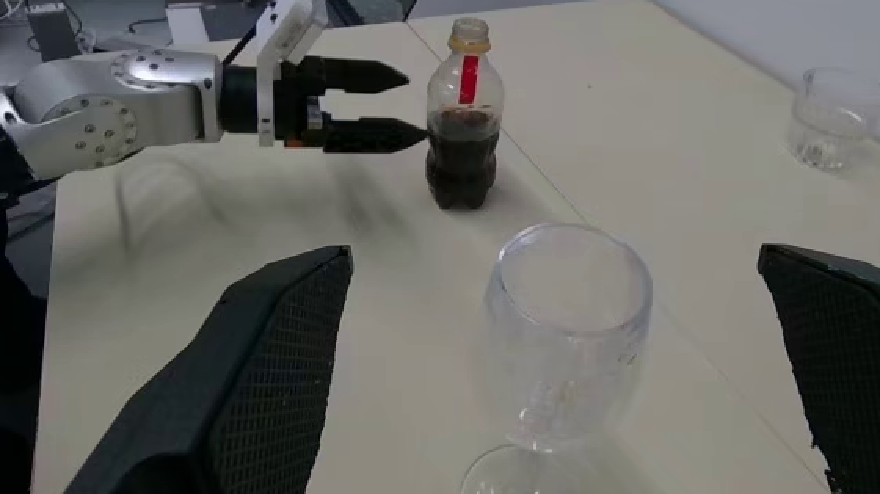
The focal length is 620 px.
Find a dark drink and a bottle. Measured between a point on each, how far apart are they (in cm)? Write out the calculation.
Dark drink: pixel (461, 134), depth ~ 46.8 cm
Bottle: pixel (465, 87), depth ~ 44.7 cm
Gap across the image ~ 3.2 cm
Depth gap = 46.8 - 44.7 = 2.1 cm
Total distance = sqrt(gap across the image**2 + depth gap**2) = sqrt(3.2**2 + 2.1**2) = 3.8 cm
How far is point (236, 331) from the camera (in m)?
0.069
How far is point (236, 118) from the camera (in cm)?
41.8
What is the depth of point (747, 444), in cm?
37.5
